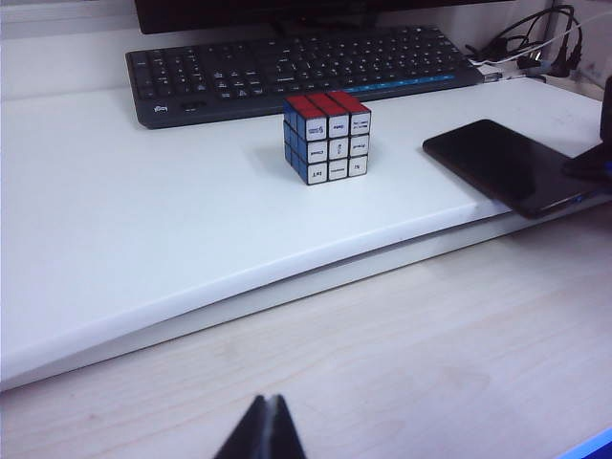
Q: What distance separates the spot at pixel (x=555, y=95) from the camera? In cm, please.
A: Approximately 52.5 centimeters
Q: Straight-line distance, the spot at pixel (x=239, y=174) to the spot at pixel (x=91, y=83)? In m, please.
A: Approximately 0.331 meters
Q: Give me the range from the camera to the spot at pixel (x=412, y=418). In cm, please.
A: Approximately 25.0 centimeters
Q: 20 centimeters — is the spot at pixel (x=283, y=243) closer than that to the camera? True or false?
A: False
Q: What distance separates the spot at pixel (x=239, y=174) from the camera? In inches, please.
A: Approximately 14.7 inches
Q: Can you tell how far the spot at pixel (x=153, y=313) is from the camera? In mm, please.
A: Approximately 251 millimeters
